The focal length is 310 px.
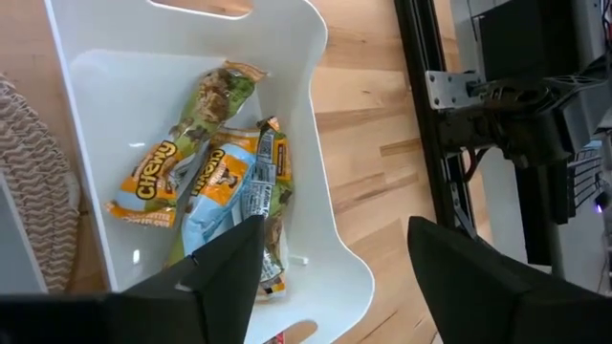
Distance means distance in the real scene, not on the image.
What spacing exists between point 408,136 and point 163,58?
0.294m

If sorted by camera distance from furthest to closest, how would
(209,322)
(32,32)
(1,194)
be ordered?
1. (32,32)
2. (1,194)
3. (209,322)

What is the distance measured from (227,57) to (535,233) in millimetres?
674

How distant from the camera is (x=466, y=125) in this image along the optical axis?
37.4 centimetres

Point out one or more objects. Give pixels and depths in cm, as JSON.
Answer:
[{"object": "white bin", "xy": [320, 172], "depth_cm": 21.3}]

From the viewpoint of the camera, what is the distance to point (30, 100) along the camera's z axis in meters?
0.155

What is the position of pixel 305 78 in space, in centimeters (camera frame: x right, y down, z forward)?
(-0.2, -6.4, 20.6)

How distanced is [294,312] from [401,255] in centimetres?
19.7

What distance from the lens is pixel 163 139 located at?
0.571ft

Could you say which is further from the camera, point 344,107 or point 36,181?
point 344,107

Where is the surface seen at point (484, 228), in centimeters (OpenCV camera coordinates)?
(29.2, 9.0, 51.1)

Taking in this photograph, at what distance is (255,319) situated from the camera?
0.649 ft

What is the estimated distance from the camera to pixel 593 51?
1.737ft

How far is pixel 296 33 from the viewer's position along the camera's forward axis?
7.62 inches

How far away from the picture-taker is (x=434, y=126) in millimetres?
397

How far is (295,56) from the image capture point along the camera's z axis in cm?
20.2

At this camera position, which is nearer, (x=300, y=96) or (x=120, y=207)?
(x=120, y=207)

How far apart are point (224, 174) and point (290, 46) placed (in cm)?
9.3
